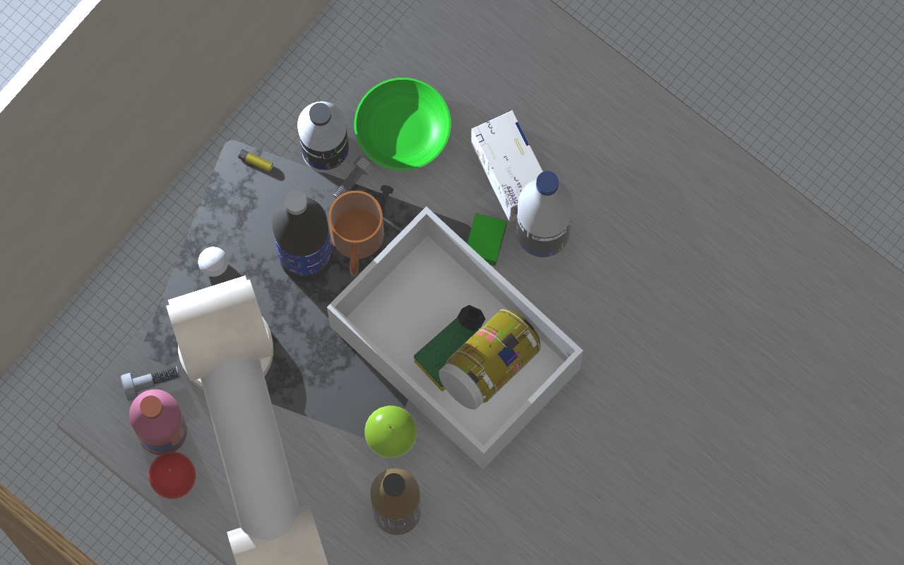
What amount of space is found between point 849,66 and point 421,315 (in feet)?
4.261

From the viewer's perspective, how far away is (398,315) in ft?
15.262

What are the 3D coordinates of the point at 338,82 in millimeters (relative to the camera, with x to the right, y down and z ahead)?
(-196, -344, 5638)

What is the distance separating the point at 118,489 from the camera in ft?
17.941

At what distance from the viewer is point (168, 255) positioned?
5.565 meters

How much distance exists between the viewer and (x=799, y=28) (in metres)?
5.658

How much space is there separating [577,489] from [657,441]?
5.24 inches

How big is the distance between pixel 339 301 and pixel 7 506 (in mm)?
587

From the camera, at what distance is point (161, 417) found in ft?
14.662

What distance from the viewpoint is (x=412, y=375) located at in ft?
15.193

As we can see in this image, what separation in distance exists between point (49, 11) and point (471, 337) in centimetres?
143.7

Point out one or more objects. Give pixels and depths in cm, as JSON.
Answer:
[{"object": "battery", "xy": [256, 160], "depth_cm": 469.6}, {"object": "mug", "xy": [356, 226], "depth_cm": 468.3}]

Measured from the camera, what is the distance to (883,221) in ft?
18.289

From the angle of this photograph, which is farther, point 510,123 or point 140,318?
point 140,318

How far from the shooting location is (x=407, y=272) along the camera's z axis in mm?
4667

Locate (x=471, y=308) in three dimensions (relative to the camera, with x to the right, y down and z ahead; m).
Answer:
(0.027, 0.036, 4.607)
